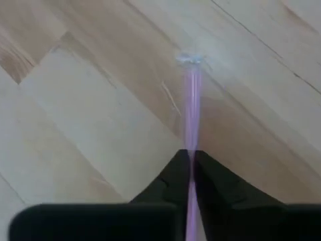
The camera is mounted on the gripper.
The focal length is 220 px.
In this image, which is closer: the spot at (9, 166) or the spot at (244, 211)?

The spot at (244, 211).

Any idea how far the thin pink stick seen at (191, 100) is from the spot at (148, 53) (millimeters)?

Approximately 37 mm.

depth from camera for the thin pink stick seen at (191, 100)
[millimeters]

Approximately 118 mm.

What distance separates the spot at (148, 53) from the camera (millimeters)?

Approximately 125 mm.

Estimate the camera's range to the spot at (17, 174). [millimeters]

Approximately 136 mm.

